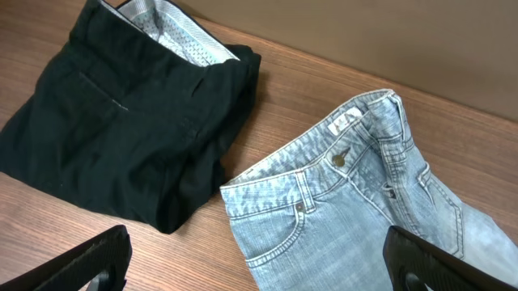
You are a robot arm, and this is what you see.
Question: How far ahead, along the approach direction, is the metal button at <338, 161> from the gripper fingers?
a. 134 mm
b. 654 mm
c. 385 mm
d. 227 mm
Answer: d

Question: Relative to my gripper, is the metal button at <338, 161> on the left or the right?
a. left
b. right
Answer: b

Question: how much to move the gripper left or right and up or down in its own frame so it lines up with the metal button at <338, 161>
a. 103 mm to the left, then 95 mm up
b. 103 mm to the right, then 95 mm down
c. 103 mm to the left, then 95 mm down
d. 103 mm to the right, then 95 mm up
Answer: b

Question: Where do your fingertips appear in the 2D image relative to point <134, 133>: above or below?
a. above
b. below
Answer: b

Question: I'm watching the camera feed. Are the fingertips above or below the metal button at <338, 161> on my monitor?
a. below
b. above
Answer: a

